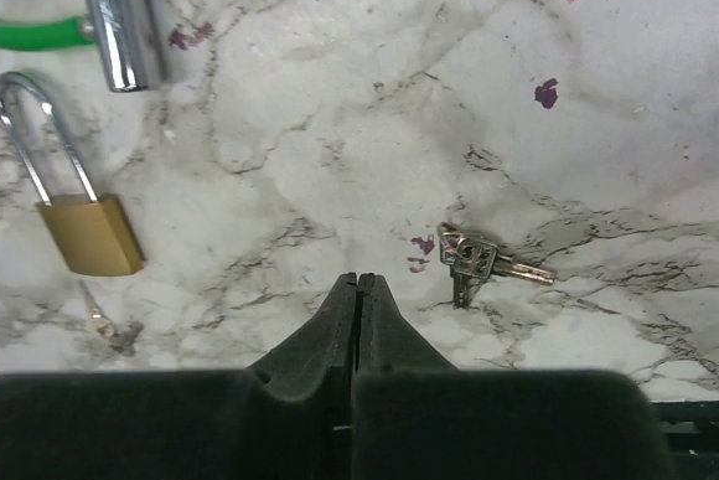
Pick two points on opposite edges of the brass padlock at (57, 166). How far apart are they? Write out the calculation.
Physical size ≈ 11.6 cm
Endpoints: (8, 72), (115, 276)
Size in pixels = √((115 − 8)² + (276 − 72)²) = 230 px
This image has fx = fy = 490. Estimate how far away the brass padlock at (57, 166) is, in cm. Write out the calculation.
Depth = focal length × physical size ÷ size in pixels = 490 × 11.6 ÷ 230 = 24.7 cm
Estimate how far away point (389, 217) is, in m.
0.209
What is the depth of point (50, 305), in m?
0.347
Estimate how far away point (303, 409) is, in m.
0.048
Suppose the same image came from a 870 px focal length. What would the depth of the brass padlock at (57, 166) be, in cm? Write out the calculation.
Depth = focal length × physical size ÷ size in pixels = 870 × 11.6 ÷ 230 = 43.9 cm
